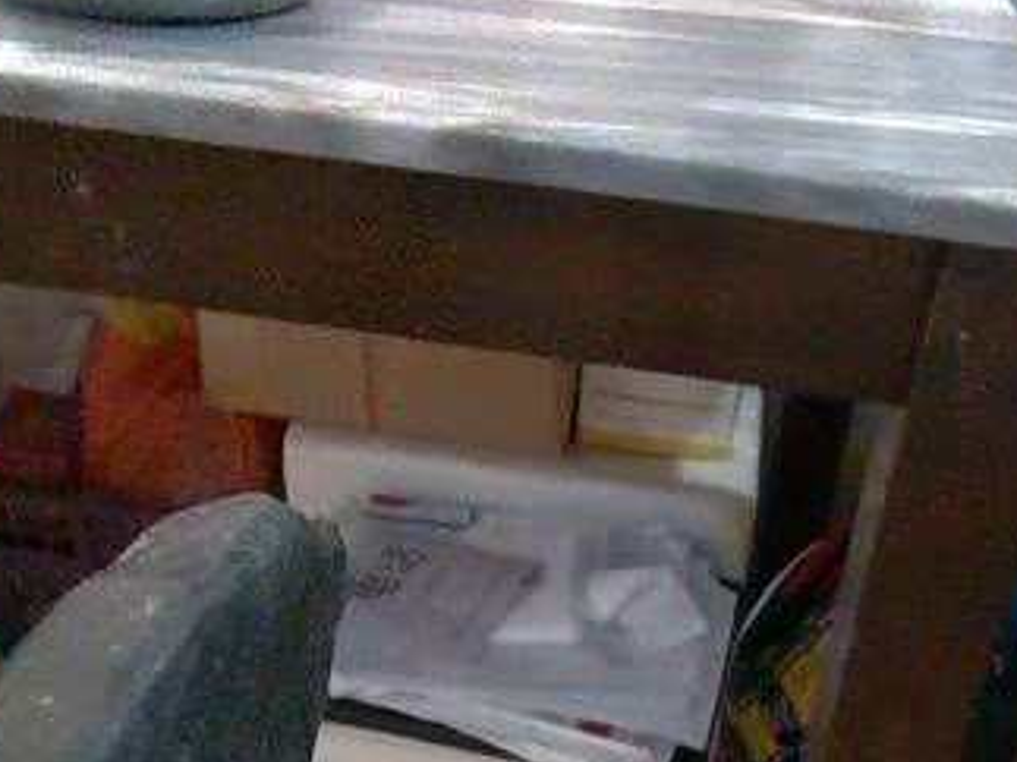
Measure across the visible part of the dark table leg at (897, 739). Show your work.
True size ≈ 6.7 cm
Opposite edges: (822, 717), (958, 757)
Size in pixels = √((958 − 822)² + (757 − 717)²) = 142 px
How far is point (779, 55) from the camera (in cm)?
54.0
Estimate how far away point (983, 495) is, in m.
0.51
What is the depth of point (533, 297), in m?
0.49
